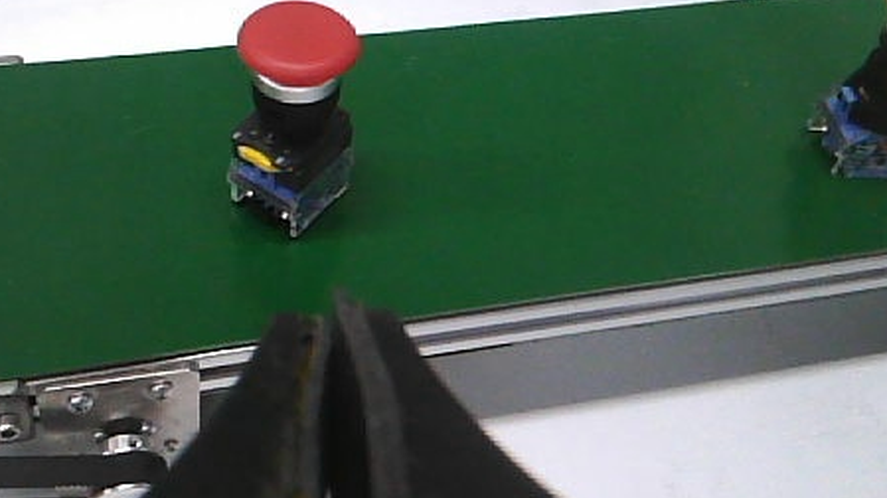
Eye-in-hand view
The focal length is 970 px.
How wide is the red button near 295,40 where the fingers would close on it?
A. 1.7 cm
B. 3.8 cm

B.

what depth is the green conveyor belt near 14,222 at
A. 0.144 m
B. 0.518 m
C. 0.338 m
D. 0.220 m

C.

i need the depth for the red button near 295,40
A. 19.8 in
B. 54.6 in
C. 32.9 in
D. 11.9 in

D.

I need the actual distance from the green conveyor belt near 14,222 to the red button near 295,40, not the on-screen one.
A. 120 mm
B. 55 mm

A.

